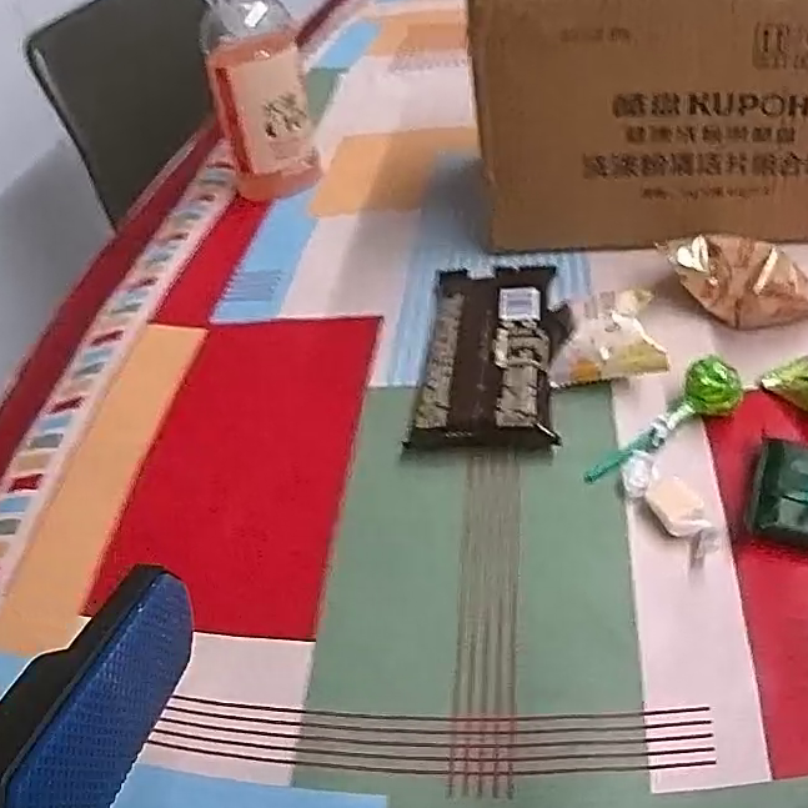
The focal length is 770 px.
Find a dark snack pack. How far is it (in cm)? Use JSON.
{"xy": [485, 386], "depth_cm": 32.7}
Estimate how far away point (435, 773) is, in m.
0.211
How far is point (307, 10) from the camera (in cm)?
207.6
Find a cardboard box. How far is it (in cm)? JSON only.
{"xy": [657, 88], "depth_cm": 35.9}
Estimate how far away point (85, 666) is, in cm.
7.9
